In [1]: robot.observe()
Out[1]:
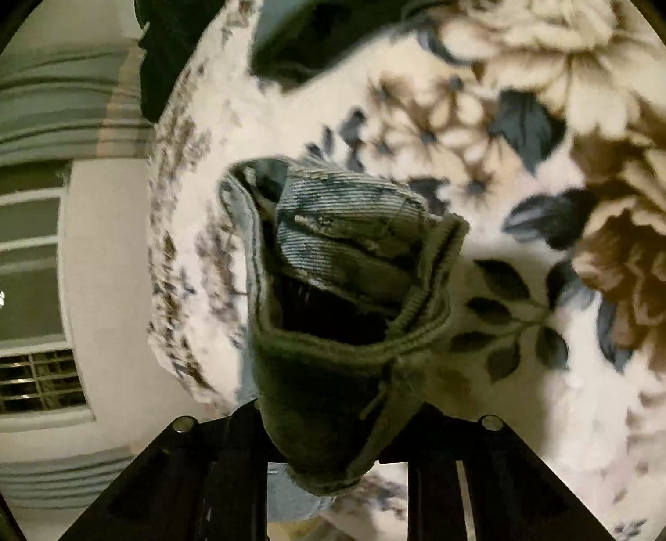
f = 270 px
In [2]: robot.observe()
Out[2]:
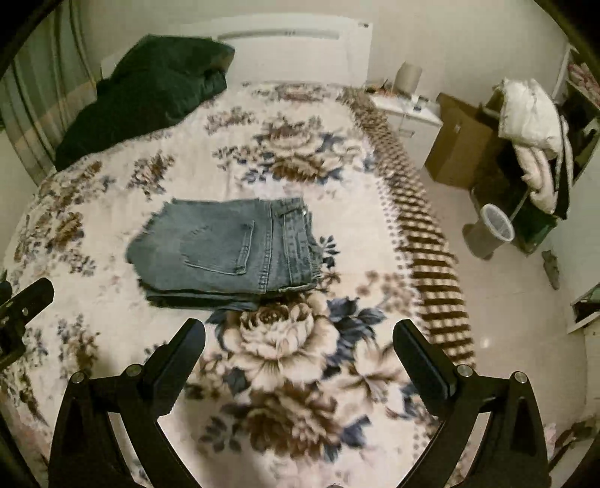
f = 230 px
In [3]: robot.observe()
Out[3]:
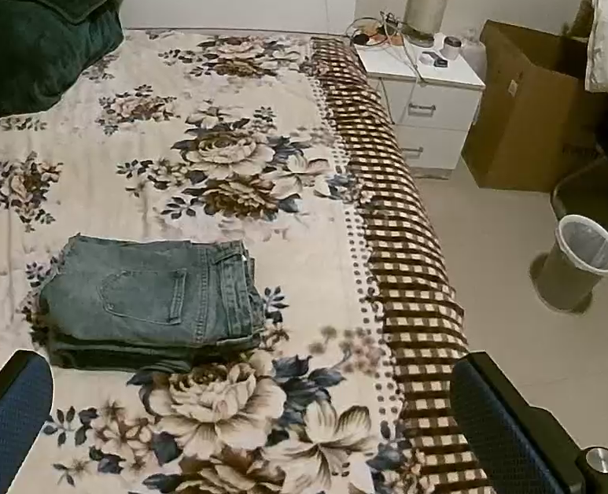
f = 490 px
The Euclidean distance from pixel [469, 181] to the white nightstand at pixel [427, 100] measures 0.482 metres.
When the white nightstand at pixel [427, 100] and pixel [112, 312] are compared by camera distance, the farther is the white nightstand at pixel [427, 100].
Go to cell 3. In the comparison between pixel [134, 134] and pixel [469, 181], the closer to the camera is pixel [134, 134].
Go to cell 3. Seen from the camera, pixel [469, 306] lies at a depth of 1.496 metres.
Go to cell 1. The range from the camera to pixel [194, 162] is 0.483 metres.
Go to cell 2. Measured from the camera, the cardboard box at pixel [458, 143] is 1.092 metres away.
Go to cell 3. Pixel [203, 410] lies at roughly 0.644 metres from the camera.
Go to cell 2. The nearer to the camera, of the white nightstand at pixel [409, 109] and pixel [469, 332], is pixel [469, 332].
